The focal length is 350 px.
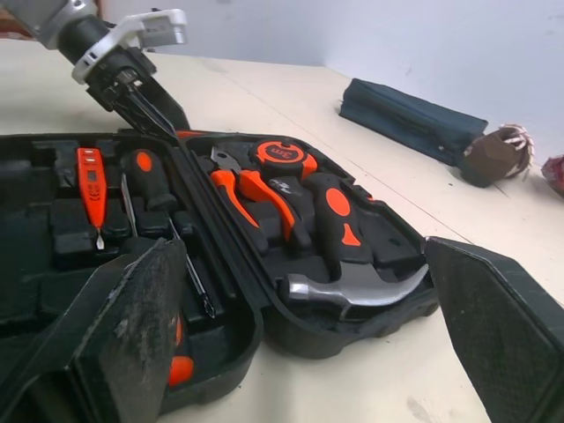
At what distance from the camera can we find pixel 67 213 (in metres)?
0.214

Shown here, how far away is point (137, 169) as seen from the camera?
0.875ft

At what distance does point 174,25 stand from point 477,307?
31.1 centimetres

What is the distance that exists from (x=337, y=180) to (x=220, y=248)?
0.479ft

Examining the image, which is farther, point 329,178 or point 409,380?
point 329,178

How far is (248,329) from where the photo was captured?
0.171 metres

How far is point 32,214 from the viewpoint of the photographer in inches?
8.93

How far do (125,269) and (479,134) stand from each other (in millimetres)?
546

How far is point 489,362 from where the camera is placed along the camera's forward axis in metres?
0.069

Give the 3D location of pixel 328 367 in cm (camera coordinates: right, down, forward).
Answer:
(2.6, 8.2, 18.3)

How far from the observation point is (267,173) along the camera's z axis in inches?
12.40

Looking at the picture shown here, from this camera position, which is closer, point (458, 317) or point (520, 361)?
point (520, 361)

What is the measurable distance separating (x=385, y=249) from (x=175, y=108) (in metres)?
0.242

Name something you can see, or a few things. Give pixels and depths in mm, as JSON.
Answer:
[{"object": "hammer", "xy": [352, 285], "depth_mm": 206}]

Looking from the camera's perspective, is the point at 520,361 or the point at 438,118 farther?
the point at 438,118

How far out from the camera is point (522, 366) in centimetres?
6.0

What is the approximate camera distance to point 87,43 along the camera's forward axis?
293 millimetres

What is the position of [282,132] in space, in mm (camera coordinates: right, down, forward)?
(3, -111, 473)
